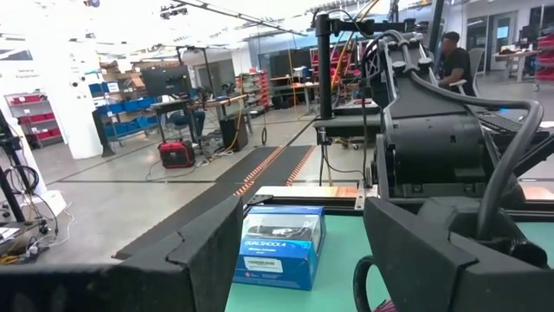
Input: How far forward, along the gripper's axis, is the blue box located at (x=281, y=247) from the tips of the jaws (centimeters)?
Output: 32.7 cm
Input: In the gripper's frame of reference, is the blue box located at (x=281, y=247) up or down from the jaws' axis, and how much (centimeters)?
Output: 27.0 cm down
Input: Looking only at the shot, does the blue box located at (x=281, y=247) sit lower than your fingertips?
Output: yes
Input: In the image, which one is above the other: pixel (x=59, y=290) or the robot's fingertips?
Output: the robot's fingertips
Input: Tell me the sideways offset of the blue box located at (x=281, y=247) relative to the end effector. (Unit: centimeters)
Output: 0.7 cm to the left
